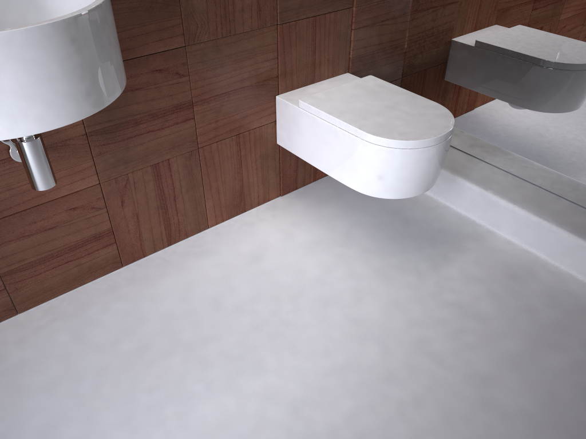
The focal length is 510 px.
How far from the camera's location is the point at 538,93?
1.62 meters

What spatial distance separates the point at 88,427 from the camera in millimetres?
1176

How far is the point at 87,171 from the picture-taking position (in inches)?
54.2

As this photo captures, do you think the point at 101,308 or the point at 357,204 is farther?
the point at 357,204

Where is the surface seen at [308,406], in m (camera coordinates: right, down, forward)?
(0.04, 0.45, 1.22)

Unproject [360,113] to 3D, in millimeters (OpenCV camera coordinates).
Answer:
(200, -315, 1507)

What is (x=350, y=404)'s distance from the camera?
1225 mm

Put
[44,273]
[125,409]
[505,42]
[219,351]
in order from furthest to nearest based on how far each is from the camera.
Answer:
[505,42] > [44,273] > [219,351] > [125,409]

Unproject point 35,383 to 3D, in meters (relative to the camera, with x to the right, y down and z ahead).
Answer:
(-0.65, 0.41, 1.27)

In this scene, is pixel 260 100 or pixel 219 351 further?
pixel 260 100

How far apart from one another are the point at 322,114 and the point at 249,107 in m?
0.26

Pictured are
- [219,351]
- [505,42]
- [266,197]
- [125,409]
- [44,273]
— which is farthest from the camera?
[266,197]

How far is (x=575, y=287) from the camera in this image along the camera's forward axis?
5.06ft

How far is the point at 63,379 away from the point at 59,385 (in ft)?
0.06

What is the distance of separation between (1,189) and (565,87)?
63.5 inches

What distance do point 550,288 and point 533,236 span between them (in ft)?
0.63

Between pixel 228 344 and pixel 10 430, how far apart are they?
0.54 metres

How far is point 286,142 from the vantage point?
5.64 ft

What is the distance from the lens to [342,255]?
166 cm

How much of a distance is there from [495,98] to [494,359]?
90 centimetres

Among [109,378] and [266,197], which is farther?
[266,197]

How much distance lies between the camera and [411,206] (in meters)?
1.88

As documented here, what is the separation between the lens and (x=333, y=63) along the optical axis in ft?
5.80
